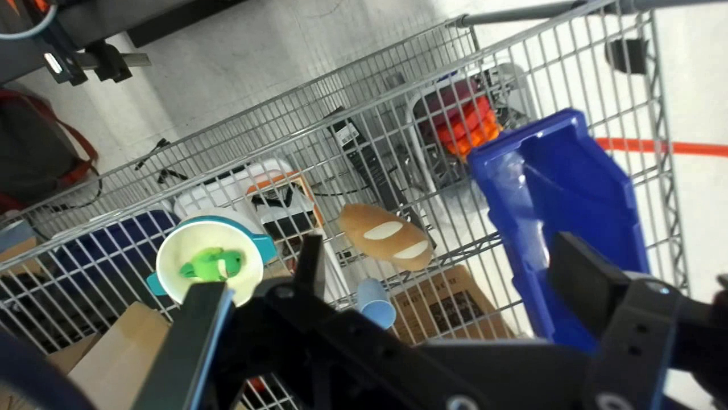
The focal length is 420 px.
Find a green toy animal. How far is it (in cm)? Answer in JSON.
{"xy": [214, 263], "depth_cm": 52.6}
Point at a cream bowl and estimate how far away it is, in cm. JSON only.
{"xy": [196, 234], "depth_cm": 51.5}
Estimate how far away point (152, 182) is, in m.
1.19
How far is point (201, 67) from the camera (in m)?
1.11
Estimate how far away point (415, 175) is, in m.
1.06
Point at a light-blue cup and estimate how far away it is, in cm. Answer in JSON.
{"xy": [372, 293], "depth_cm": 55.7}
